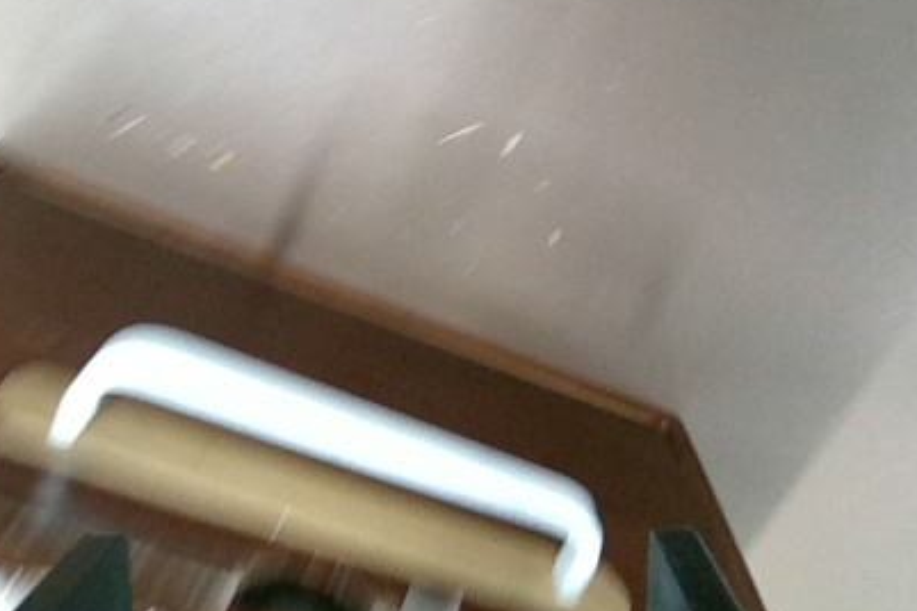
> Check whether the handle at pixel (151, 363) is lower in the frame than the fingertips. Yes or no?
no
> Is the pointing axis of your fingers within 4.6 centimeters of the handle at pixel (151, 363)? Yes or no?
no
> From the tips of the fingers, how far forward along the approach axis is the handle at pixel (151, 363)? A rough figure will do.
about 8 centimeters
